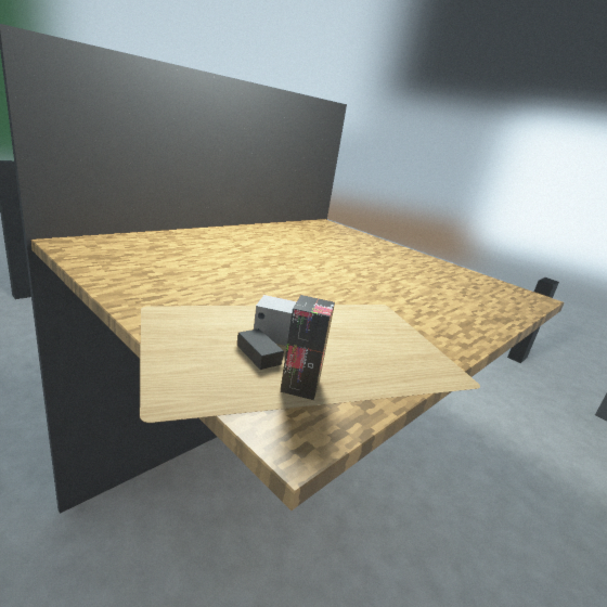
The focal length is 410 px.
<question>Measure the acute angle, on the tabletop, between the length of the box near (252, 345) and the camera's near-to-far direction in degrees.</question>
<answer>39</answer>
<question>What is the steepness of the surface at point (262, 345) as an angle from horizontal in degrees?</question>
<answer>0</answer>
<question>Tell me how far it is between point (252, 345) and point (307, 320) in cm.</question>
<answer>14.6</answer>
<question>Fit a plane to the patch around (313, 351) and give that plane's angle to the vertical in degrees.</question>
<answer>0</answer>
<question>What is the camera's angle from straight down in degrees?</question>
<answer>67</answer>
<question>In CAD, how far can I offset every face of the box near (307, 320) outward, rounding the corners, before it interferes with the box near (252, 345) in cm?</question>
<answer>2.3</answer>
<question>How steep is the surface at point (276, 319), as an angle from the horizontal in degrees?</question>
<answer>90</answer>
